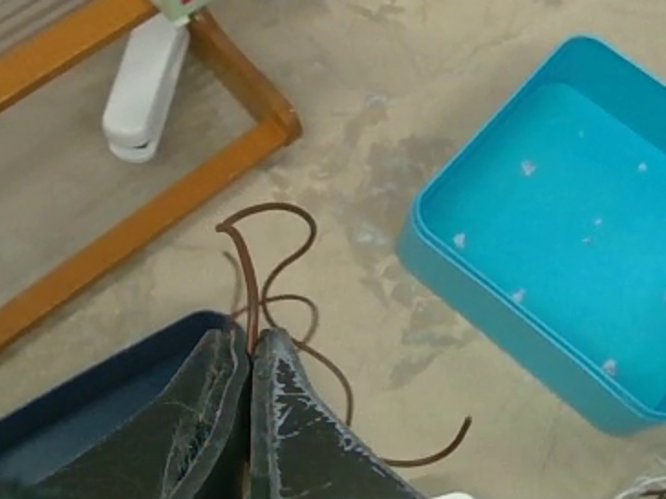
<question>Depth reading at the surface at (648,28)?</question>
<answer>58.3 cm</answer>
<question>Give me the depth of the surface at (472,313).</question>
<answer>48.1 cm</answer>
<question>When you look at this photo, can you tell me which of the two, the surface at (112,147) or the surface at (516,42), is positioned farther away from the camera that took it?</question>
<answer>The surface at (516,42)</answer>
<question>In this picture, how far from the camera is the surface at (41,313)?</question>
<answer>44.9 cm</answer>
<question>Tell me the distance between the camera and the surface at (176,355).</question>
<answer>46.1 cm</answer>
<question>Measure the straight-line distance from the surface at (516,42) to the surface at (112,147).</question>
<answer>29.7 cm</answer>
